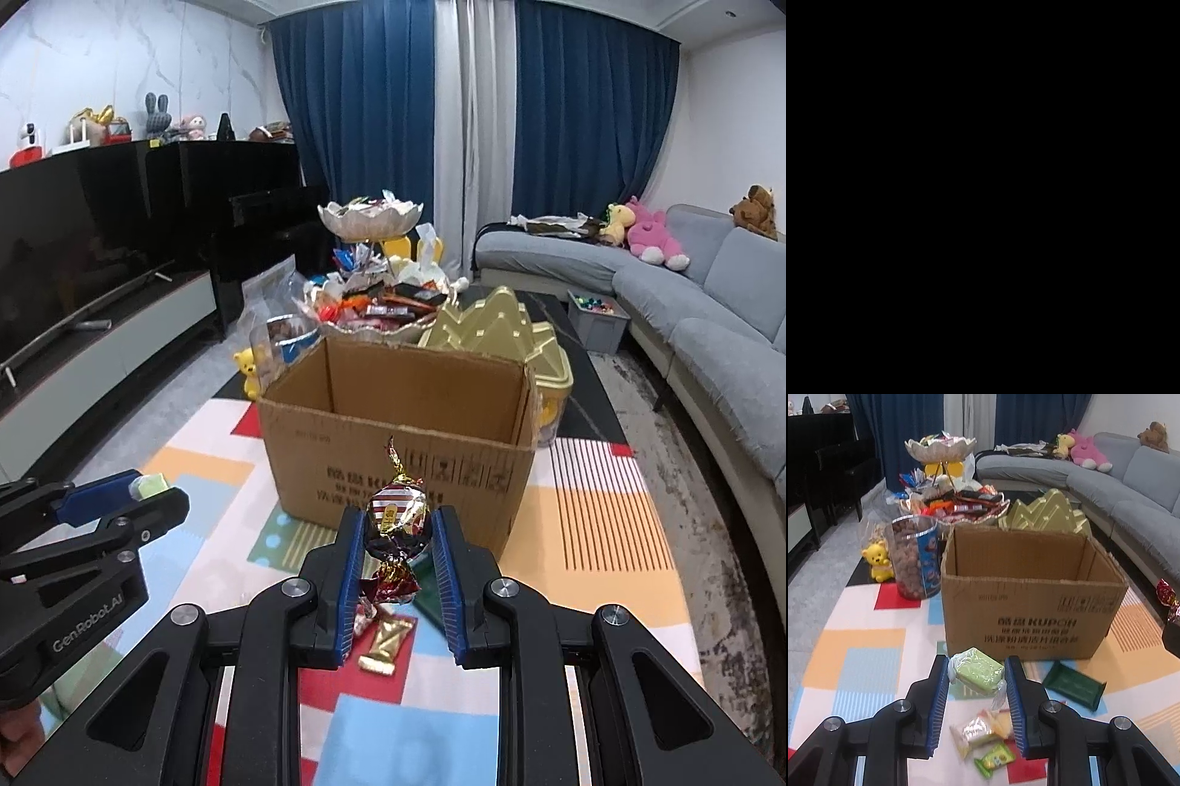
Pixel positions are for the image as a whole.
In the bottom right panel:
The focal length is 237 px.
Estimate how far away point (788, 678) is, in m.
0.713
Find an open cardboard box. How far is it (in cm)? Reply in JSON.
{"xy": [1033, 625], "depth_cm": 29.3}
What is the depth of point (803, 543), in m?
1.276
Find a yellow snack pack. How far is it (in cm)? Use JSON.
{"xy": [981, 729], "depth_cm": 24.7}
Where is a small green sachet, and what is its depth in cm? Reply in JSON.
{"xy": [995, 757], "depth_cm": 23.4}
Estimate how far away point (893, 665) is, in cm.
34.4
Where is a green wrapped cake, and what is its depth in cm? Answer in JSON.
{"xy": [979, 671], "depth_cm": 11.5}
